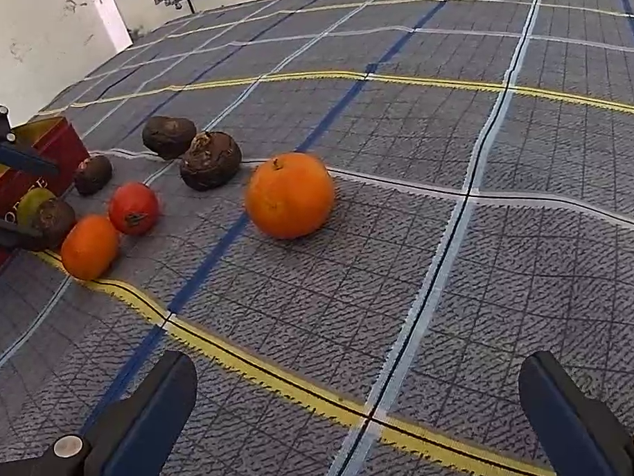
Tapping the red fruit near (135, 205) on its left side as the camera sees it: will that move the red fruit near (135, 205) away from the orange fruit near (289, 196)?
no

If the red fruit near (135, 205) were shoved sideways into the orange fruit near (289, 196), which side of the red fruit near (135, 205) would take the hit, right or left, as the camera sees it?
right

